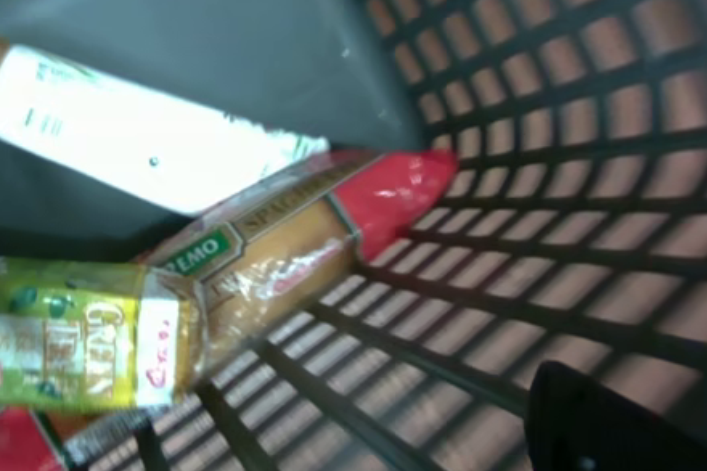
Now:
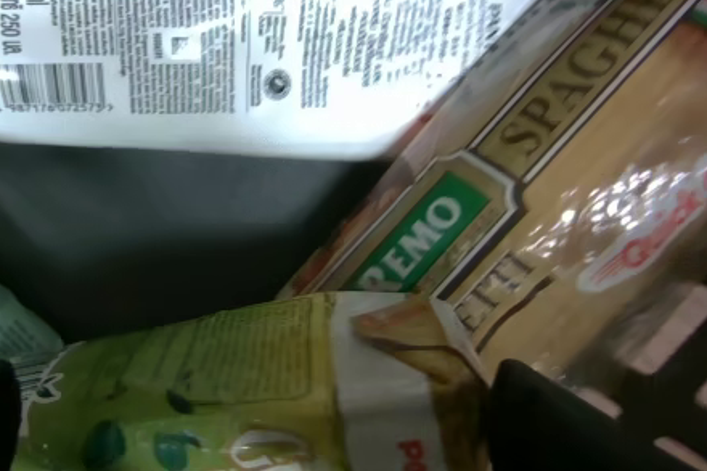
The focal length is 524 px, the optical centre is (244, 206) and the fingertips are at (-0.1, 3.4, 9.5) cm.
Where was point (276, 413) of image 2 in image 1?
[113, 298]
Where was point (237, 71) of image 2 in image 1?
[138, 149]
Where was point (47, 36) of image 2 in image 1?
[51, 100]
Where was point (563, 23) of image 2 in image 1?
[288, 181]
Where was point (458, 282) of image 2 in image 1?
[208, 278]
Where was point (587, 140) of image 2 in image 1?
[275, 233]
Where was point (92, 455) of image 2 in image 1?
[16, 299]
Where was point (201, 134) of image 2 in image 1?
[109, 173]
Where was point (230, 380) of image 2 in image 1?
[95, 283]
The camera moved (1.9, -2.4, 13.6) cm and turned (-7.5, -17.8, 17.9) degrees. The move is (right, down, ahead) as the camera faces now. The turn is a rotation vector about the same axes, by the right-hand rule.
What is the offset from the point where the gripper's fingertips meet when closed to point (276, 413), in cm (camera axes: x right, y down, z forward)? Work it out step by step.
Match in image 1: (113, 298)
Lens distortion: small
With the camera's turn undone = (113, 298) rotated by (7.5, 17.8, -17.9) degrees = (300, 237)
Parallax in y = 237 − 413 = -176 px
Pixels from centre = 237 − 206 = 31 px
Depth = (focal length × move down − pixels from centre × move ahead) ÷ parallax = (524 × (-2.4) − 31 × 13.6) ÷ (-176) = (-1257.6 − 421.6) ÷ (-176) = -1679.2 ÷ (-176) = 9.5 cm
Right of the camera = (x − centre x) × depth ÷ focal length = (276 − 244) × 9.5 ÷ 524 = 0.6 cm
Down from the camera = (y − centre y) × depth ÷ focal length = (413 − 206) × 9.5 ÷ 524 = 3.8 cm
From the fingertips = (right, down, depth) − fingertips = (0.6, 3.8, 9.5) − (-0.1, 3.4, 9.5) = (0.7, 0.4, 0.0) cm
Would the fingertips close on that exact spot? yes
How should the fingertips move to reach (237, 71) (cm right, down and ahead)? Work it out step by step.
Match in image 1: (138, 149)
Lens distortion: small, but the shift is too small to rely on once the turn is undone
Depth by eye ≈ 14.0 cm
Right of the camera = (x − centre x) × depth ÷ focal length = (237 − 244) × 14.0 ÷ 524 = -0.2 cm
Down from the camera = (y − centre y) × depth ÷ focal length = (71 − 206) × 14.0 ÷ 524 = -3.6 cm
From the fingertips = (right, down, depth) − fingertips = (-0.2, -3.6, 14.0) − (-0.1, 3.4, 9.5) = (-0.1, -7.0, 4.5) cm
Would the fingertips close on that exact spot? no
